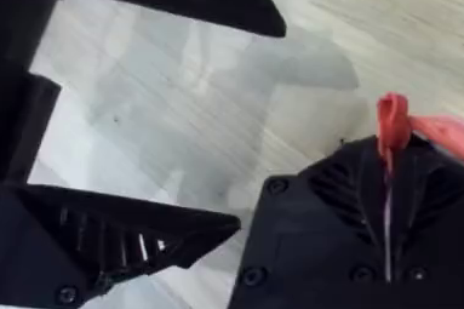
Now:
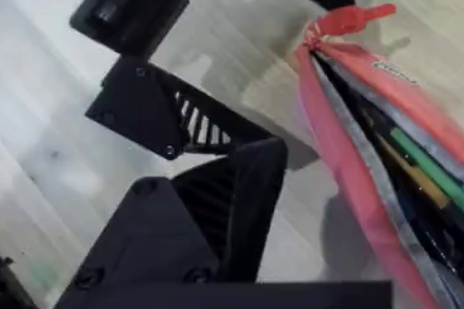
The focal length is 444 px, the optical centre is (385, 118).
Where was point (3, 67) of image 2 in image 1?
hidden
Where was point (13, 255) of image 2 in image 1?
out of view
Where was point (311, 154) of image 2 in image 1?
hidden
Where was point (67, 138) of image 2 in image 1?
[101, 307]
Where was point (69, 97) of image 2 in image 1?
hidden
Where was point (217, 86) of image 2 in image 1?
hidden
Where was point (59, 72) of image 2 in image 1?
hidden
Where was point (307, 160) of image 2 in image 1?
hidden
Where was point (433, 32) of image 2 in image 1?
out of view
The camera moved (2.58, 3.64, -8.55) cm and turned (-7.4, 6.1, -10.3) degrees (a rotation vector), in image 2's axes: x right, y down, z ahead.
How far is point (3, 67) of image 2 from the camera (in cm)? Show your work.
In image 1: hidden, so can't triangulate
Depth by eye ≈ 41.5 cm
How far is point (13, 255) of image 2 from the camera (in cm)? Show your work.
In image 1: out of view, so can't triangulate
Depth by eye ≈ 37.9 cm
